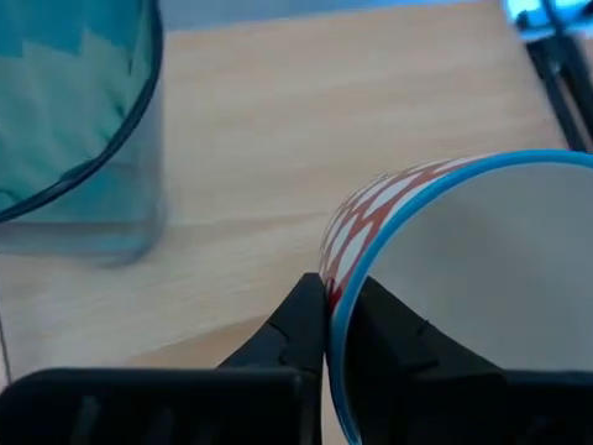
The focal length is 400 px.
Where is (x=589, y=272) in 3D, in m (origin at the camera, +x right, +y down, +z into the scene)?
(0.084, 0.014, 0.114)

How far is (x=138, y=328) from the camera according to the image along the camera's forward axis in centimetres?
22.0

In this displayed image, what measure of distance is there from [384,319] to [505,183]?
0.205 ft

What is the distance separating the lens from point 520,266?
4.84 inches

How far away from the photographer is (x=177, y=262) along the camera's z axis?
0.765ft

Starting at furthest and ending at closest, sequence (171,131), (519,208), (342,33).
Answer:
(342,33) → (171,131) → (519,208)

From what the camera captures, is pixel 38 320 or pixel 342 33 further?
pixel 342 33

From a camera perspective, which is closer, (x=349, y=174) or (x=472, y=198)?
(x=472, y=198)

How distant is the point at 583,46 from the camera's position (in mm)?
355

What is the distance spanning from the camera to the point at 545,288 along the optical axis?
4.77 inches

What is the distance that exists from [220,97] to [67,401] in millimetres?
250

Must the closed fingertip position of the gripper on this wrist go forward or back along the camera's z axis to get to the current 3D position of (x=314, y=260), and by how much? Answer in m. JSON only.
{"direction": "forward", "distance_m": 0.141}

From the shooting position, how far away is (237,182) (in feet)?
0.826

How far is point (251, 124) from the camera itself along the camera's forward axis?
263mm

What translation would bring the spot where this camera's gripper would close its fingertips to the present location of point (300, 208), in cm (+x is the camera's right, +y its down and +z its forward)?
(-0.6, -2.9, 14.7)

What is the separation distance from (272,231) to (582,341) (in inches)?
6.63

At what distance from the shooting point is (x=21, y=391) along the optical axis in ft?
0.114

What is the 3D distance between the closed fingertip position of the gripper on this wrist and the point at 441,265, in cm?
4.2

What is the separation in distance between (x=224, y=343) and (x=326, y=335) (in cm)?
16.4

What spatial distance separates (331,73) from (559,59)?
21.0 centimetres

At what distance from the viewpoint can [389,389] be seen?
64 mm

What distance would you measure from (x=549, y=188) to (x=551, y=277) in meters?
0.030

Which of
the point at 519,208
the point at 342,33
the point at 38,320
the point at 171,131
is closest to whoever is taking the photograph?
the point at 519,208

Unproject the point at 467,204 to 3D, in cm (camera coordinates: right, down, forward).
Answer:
(5.1, -0.5, 12.0)

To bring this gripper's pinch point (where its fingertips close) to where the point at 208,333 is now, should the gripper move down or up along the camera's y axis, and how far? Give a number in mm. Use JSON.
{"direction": "down", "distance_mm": 43}

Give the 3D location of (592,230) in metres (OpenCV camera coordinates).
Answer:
(0.080, 0.002, 0.108)

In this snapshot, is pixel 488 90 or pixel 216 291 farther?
pixel 488 90
